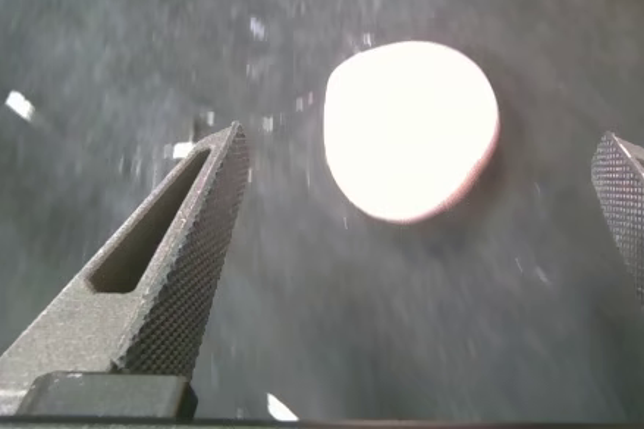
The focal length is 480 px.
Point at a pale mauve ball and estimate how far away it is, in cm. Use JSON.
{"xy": [410, 127], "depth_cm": 17.3}
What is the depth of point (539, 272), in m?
0.199
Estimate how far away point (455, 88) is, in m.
0.175
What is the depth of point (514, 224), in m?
0.202
